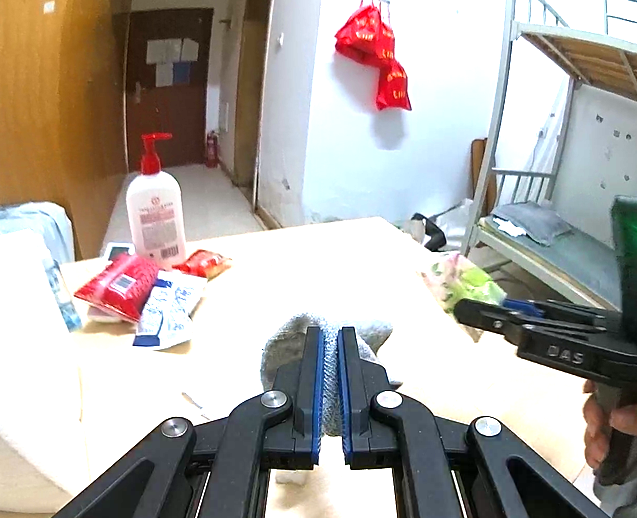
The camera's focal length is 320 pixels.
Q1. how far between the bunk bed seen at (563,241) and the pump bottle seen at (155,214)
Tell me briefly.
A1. They're about 1861 millimetres apart.

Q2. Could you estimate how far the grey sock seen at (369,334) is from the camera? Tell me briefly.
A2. Approximately 139 millimetres.

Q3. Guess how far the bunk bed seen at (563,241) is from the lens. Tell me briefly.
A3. Estimated at 1394 millimetres.

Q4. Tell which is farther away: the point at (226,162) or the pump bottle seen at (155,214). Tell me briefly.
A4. The point at (226,162) is the farther one.

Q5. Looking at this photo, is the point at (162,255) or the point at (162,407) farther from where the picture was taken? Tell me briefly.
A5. That would be the point at (162,255).

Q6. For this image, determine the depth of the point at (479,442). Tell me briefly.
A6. Its depth is about 60 millimetres.

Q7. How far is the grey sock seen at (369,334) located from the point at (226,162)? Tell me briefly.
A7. About 3563 millimetres.

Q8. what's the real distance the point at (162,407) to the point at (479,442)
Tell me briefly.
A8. I get 284 millimetres.

